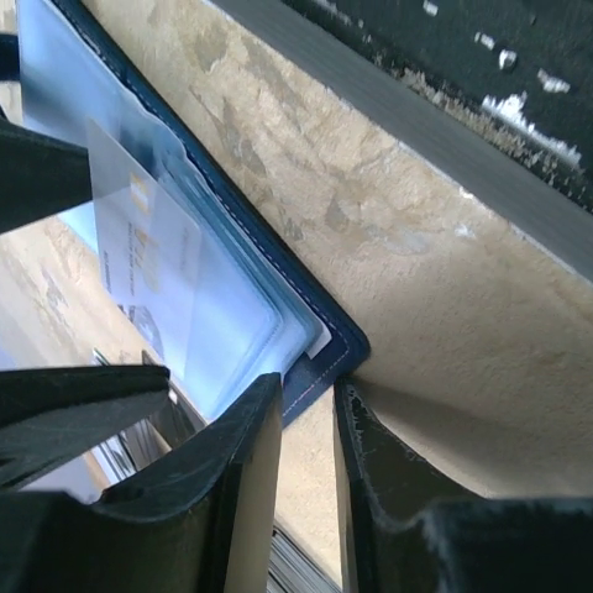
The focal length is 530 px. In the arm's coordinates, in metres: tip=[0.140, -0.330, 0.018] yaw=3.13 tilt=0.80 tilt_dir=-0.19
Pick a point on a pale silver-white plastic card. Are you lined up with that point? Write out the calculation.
Pale silver-white plastic card: at (148, 247)
Where the gripper would land if it went straight down: (313, 382)
Gap right in the image ≈ -0.066 m
Gap up in the image ≈ 0.017 m
Image right, in the arm's axes = (cos(yaw), sin(yaw)) = (cos(3.13), sin(3.13)) = (-1.000, 0.012)
Image up, in the arm's axes = (-sin(yaw), cos(yaw)) = (-0.012, -1.000)
Move = gap right · image right + gap up · image up = -0.066 · (-1.000, 0.012) + 0.017 · (-0.012, -1.000) = (0.066, -0.018) m
New position = tip + move = (0.140, -0.330) + (0.066, -0.018) = (0.206, -0.348) m
Length of the move = √(0.066² + (-0.018)²) = 0.068 m
Lined up (within 0.02 m)? 0.068 ≥ 0.02, so no
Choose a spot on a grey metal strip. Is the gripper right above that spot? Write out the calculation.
Grey metal strip: at (568, 236)
Where the gripper would land if it went straight down: (313, 382)
Gap right in the image ≈ 0.049 m
Gap up in the image ≈ 0.069 m
Image right, in the arm's axes = (cos(yaw), sin(yaw)) = (cos(3.13), sin(3.13)) = (-1.000, 0.012)
Image up, in the arm's axes = (-sin(yaw), cos(yaw)) = (-0.012, -1.000)
Move = gap right · image right + gap up · image up = 0.049 · (-1.000, 0.012) + 0.069 · (-0.012, -1.000) = (-0.050, -0.068) m
New position = tip + move = (0.140, -0.330) + (-0.050, -0.068) = (0.090, -0.398) m
Length of the move = √((-0.050)² + (-0.068)²) = 0.084 m
Lined up (within 0.02 m)? 0.084 ≥ 0.02, so no
